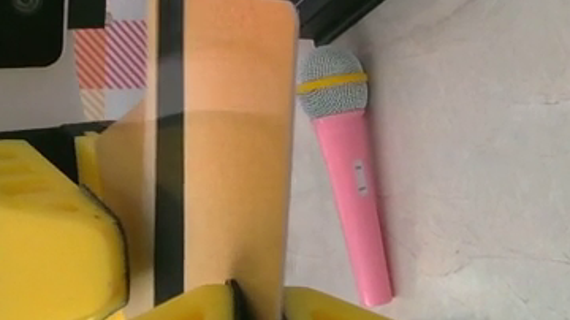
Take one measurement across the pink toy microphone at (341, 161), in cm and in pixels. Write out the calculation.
Actual size ~ 16.3 cm
Endpoints: (327, 48), (356, 284)
Apparent size = sqrt((356 - 327)**2 + (284 - 48)**2) = 238 px
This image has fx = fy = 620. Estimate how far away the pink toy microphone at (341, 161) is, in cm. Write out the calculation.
Distance from the camera = focal length * actual size / apparent size = 620 * 16.3 / 238 = 42.5 cm
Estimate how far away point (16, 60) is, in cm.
18.5
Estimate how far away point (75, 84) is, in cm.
19.6
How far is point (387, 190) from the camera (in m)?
0.43
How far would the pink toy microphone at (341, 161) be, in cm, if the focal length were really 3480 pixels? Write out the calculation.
Distance from the camera = focal length * actual size / apparent size = 3480 * 16.3 / 238 = 238.3 cm
